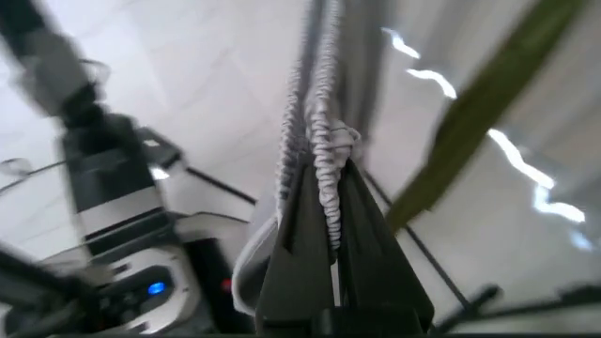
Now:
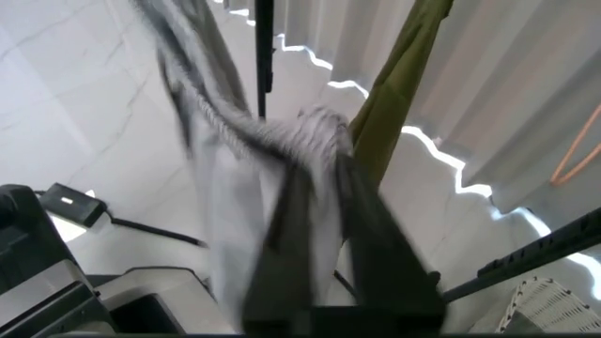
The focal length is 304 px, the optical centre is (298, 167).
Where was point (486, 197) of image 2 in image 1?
[576, 222]
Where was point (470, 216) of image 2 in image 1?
[546, 237]
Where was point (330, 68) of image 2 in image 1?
[416, 56]
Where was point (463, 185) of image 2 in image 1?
[546, 202]
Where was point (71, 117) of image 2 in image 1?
[164, 71]
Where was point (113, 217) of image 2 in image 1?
[188, 165]
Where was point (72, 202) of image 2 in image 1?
[154, 145]
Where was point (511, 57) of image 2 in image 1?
out of view
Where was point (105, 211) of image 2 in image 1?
[181, 159]
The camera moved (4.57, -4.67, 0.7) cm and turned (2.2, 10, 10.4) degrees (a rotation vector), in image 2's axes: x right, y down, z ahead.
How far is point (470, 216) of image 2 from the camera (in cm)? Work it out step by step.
Same point in image 1: (546, 237)
Lens distortion: small
With the camera's turn undone = (546, 237) rotated by (-2.2, -10, -10.4) degrees = (478, 204)
Parallax in y = 204 - 216 = -12 px
Pixels from centre = 204 - 167 = 37 px
Depth = (focal length * move down - pixels from centre * move ahead) / parallax = (304 * (-4.67) - 37 * 0.7) / (-12) = (-1419.68 - 25.9) / (-12) = -1445.58 / (-12) = 120.5 cm
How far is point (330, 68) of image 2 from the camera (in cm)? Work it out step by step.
Same point in image 1: (416, 56)
Lens distortion: small
With the camera's turn undone = (416, 56) rotated by (-2.2, -10, -10.4) degrees = (338, 60)
Parallax in x = 338 - 330 = 8 px, too small to triangulate
Estimated depth: about 159.3 cm
